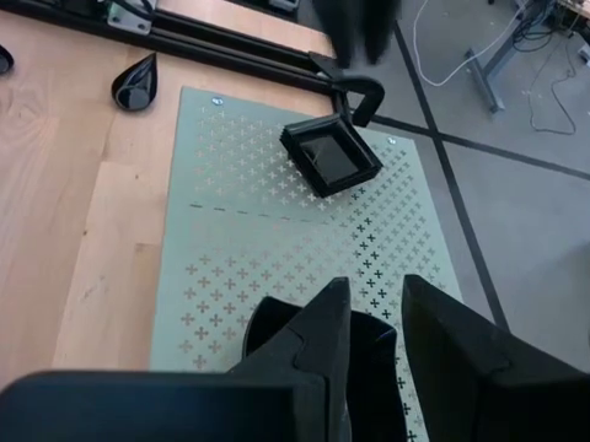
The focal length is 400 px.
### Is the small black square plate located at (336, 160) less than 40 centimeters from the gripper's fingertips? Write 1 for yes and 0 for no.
1

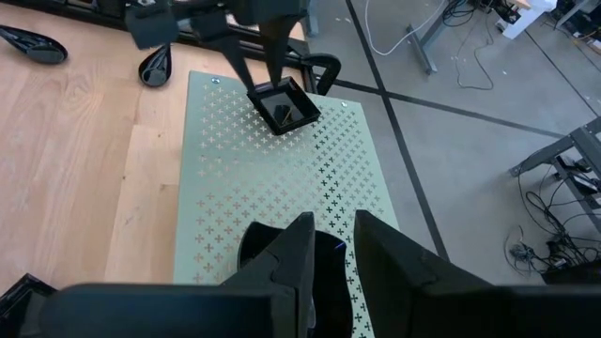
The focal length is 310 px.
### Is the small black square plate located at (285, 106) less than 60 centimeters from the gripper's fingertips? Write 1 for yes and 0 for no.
1

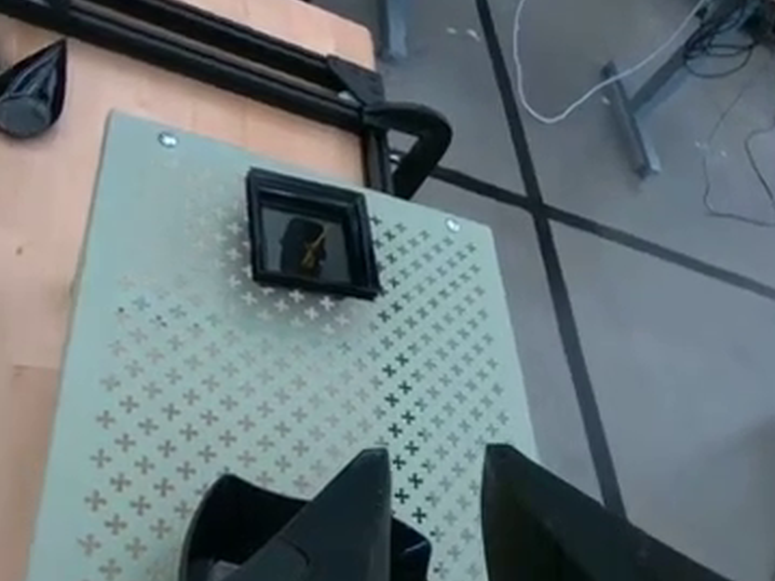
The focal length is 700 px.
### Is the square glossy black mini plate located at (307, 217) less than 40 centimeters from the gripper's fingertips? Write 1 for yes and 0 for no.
1

